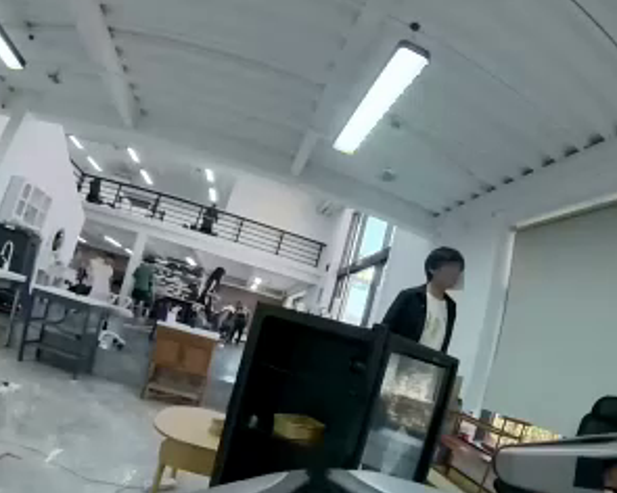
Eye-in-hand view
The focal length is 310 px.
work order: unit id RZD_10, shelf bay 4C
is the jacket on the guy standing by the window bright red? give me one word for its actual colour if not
black
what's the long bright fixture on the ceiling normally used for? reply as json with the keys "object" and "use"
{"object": "ceiling light", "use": "lighting up the room"}
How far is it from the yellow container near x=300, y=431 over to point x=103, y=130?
approximately 3.93m
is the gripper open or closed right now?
it looks open, though only the tips of it show at the bottom edge.
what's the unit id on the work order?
it's RZD_10
